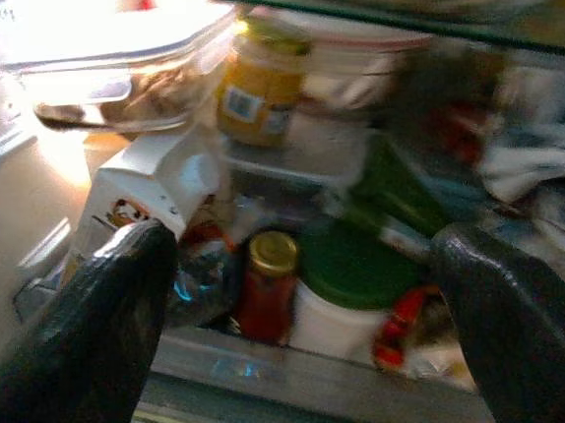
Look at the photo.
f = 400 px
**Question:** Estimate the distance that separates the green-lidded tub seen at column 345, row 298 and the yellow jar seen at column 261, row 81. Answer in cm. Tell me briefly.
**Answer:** Somewhere around 17.4cm.

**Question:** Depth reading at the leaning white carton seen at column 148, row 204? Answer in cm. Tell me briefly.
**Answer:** Approximately 26.1cm.

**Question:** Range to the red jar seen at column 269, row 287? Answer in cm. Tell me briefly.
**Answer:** The camera is 30.1cm from the red jar seen at column 269, row 287.

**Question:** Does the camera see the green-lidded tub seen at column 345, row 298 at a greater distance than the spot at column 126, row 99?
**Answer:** yep

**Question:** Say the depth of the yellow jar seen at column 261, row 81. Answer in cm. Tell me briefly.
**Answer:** Its depth is about 29.8cm.

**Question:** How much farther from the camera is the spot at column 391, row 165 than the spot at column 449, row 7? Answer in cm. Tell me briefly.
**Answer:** I'd say 16.0cm.

